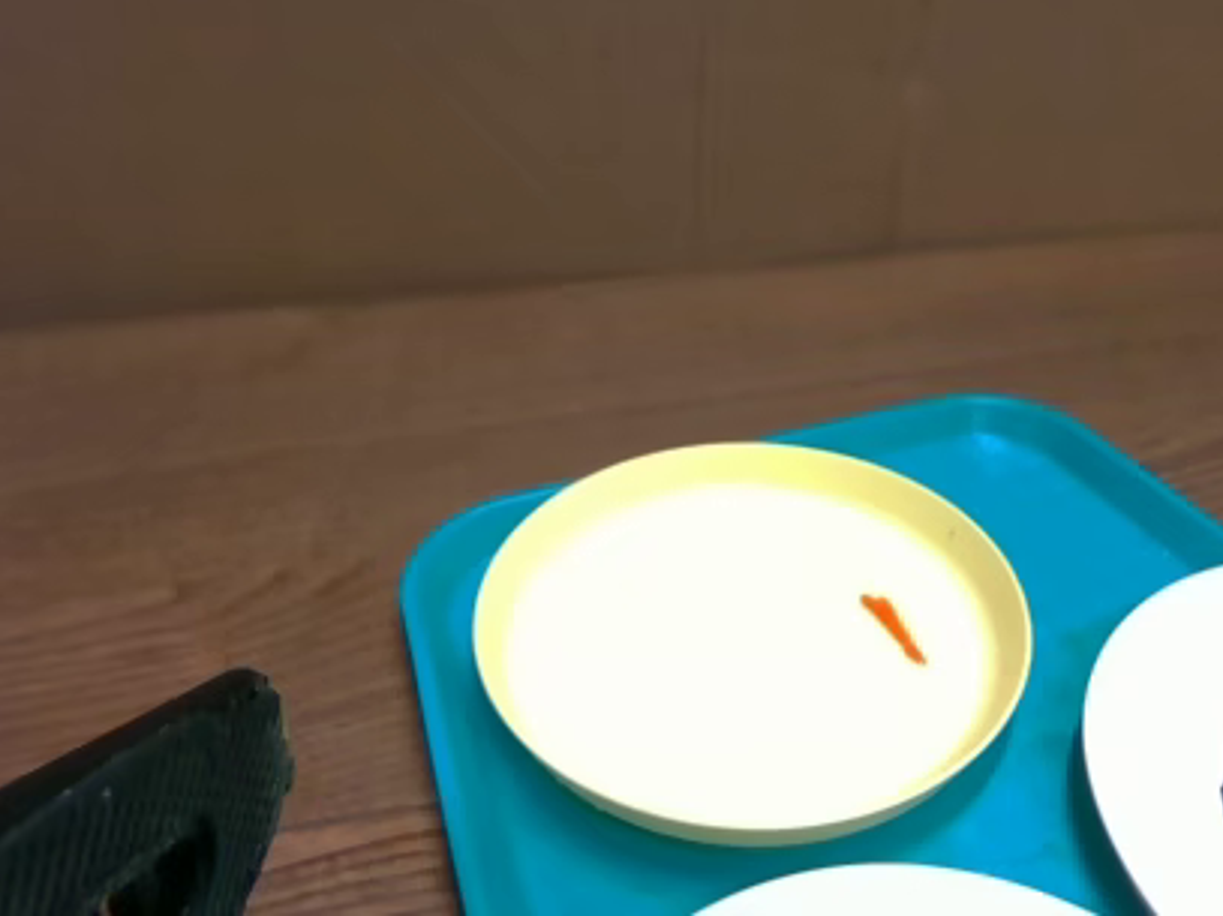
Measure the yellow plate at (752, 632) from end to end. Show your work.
Physical size ≈ 18.1 cm
Endpoints: (473, 644), (1032, 644)
Size in the image = 1032 - 473 = 559 px
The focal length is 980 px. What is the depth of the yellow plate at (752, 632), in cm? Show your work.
Depth = focal length * physical size / size in the image = 980 * 18.1 / 559 = 31.7 cm
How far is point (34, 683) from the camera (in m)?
0.316
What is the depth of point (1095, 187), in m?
0.710
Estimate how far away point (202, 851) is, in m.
0.082
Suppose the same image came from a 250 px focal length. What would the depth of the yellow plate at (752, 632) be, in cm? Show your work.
Depth = focal length * physical size / size in the image = 250 * 18.1 / 559 = 8.1 cm
